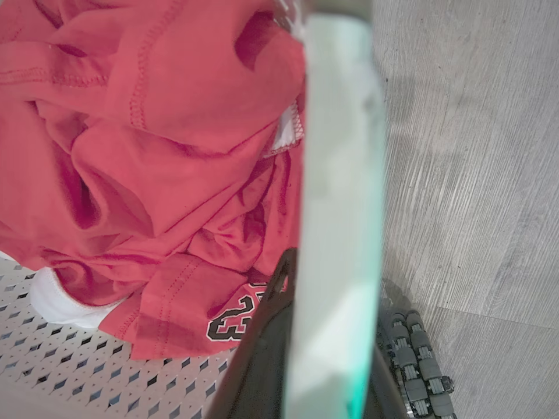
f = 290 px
Operator: Tell me how far into the scene the spot at pixel (x=103, y=74) sits, measured from the camera. Tell me briefly.
Robot: 127 mm from the camera.
Operator: What's the distance to the spot at pixel (x=549, y=228) from the camera position? Tell me briefly.
Robot: Close to 375 mm.
Operator: Please determine whether the spot at pixel (x=188, y=228) is closer to the camera than the spot at pixel (x=455, y=84). Answer yes or no.
Robot: yes
